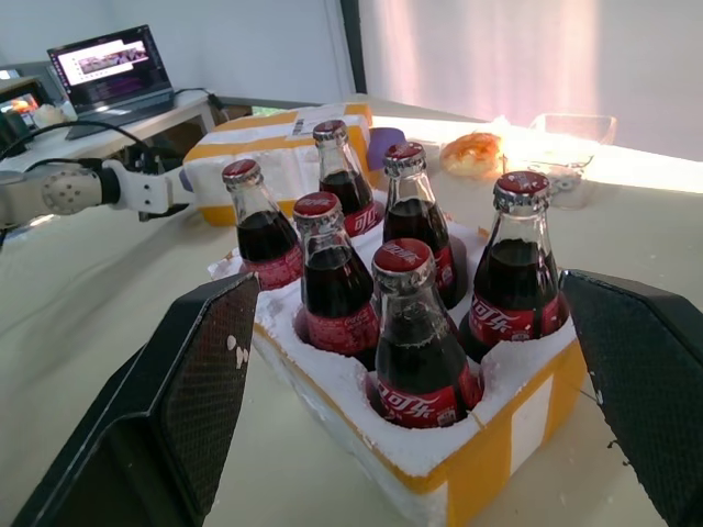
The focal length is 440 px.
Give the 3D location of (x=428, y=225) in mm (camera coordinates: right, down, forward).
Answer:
(57, -26, 301)

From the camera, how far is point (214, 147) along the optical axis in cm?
60.2

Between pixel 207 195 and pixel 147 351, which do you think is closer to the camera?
pixel 147 351

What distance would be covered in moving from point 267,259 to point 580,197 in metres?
0.40

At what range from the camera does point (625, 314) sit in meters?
0.08

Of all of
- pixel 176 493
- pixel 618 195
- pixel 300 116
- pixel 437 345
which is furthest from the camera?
pixel 300 116

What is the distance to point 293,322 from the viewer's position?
308mm

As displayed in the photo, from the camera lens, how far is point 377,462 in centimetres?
24.4

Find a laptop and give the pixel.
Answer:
(104, 66)

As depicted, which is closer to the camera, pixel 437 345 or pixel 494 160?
pixel 437 345

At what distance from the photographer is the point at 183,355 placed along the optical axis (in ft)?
0.21

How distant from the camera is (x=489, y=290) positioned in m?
0.26

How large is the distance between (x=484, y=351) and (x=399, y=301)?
10.8 cm

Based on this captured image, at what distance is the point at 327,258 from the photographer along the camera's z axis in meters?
0.26

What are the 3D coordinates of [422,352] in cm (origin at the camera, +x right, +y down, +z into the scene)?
(3.7, 4.3, 20.9)

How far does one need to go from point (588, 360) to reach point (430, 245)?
0.702ft

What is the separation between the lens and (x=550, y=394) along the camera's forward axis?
253mm
